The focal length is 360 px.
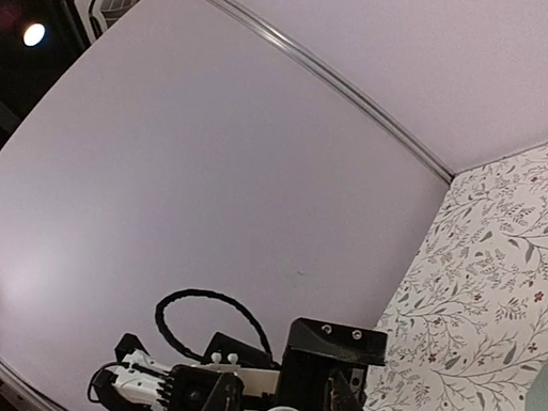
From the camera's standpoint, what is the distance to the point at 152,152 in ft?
2.491

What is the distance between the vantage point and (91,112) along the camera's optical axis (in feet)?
2.419

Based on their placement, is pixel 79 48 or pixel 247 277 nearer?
pixel 247 277

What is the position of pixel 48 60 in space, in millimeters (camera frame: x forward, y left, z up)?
(2549, 1943, 1240)

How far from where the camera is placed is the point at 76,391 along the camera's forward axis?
0.646m

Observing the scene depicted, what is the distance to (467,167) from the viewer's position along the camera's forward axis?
83.5 centimetres

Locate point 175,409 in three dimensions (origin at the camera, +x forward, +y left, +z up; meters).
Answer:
(0.200, 0.062, -0.129)

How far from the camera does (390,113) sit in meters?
0.869

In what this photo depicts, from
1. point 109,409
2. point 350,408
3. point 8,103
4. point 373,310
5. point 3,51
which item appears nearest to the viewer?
point 350,408

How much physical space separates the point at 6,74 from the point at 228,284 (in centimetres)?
303.9

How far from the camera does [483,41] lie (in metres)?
0.519

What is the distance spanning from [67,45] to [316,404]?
317.7cm

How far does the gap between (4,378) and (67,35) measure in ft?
8.716

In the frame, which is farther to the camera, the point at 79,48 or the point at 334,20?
the point at 79,48

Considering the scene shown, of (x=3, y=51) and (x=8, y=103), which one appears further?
(x=8, y=103)

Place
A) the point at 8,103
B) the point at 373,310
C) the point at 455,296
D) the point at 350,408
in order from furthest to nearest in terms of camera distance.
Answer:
the point at 8,103 > the point at 373,310 > the point at 455,296 > the point at 350,408

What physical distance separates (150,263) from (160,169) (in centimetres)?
20.2

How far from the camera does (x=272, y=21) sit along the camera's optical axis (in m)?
0.827

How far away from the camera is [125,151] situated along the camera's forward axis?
0.746 metres

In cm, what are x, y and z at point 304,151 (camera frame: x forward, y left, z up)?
(84.2, -7.2, 12.7)

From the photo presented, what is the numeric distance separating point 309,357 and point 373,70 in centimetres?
71.4

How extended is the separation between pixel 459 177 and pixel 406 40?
38.3cm

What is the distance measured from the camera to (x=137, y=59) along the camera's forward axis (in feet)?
2.551
